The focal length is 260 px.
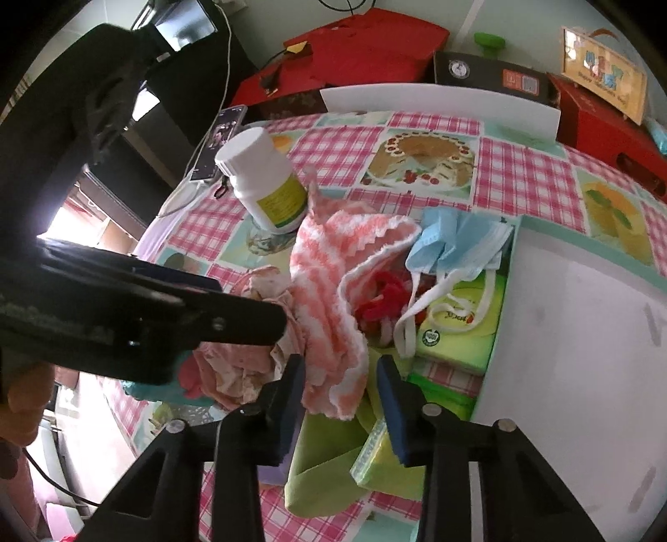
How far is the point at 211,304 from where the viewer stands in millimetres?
83

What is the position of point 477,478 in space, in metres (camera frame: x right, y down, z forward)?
(0.085, 0.113, 0.110)

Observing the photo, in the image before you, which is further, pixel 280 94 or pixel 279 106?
pixel 279 106

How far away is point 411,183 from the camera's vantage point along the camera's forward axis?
0.753 feet

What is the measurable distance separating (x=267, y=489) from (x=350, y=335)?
0.453 feet

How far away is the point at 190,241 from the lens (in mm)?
299

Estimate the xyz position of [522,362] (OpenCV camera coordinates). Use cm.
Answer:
(12.1, 4.5, 13.2)

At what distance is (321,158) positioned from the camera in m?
0.29

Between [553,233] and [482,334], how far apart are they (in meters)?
0.11

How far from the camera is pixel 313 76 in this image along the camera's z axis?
0.35m

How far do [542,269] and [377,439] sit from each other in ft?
0.56

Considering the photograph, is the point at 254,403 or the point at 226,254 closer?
the point at 254,403

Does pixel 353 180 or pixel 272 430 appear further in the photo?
pixel 353 180

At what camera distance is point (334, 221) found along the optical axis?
0.19 metres

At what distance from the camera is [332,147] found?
295 millimetres

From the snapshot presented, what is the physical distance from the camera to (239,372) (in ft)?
0.45

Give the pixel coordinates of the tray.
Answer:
[584, 333]

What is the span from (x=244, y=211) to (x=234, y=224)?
23 millimetres
